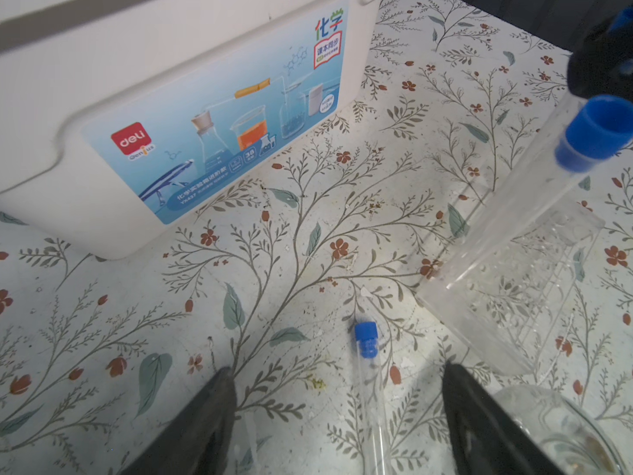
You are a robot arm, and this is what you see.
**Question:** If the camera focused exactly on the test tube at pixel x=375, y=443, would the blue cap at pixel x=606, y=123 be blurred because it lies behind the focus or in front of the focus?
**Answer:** in front of the focus

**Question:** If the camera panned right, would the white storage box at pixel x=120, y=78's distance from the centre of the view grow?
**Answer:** yes

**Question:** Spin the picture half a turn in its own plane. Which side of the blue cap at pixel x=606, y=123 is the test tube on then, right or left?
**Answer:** right

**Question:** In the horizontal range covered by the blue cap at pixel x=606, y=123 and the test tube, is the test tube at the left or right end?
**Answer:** left

